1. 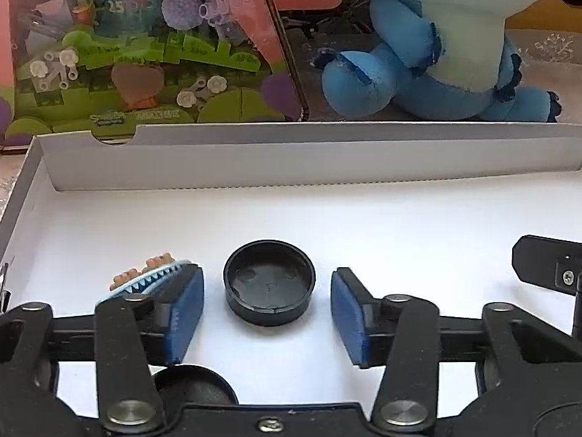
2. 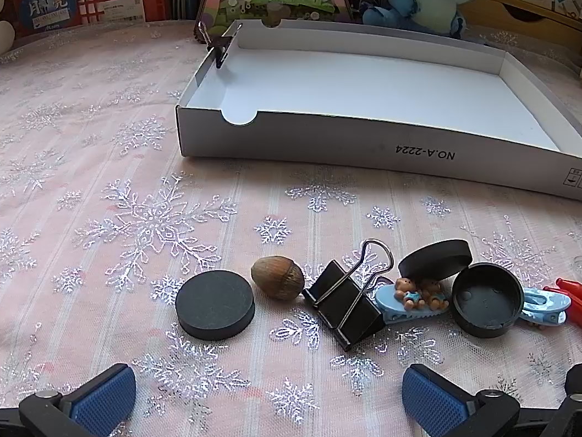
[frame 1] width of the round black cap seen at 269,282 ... 0.034 m.
